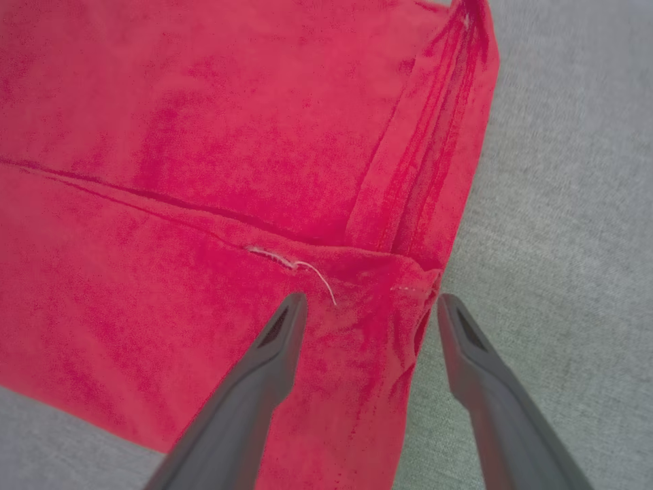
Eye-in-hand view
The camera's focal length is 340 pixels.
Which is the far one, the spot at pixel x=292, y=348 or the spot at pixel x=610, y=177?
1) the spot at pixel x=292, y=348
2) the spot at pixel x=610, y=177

2

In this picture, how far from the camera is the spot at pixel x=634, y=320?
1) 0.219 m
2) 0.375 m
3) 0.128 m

3

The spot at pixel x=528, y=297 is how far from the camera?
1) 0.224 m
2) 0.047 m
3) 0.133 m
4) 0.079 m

3

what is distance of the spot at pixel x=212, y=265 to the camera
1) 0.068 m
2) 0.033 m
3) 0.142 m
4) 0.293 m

3

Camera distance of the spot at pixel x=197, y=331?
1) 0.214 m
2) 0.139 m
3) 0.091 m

2

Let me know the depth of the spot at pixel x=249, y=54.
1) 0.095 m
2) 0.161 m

2

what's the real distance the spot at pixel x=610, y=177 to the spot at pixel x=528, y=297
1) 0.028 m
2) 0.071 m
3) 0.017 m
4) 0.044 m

2

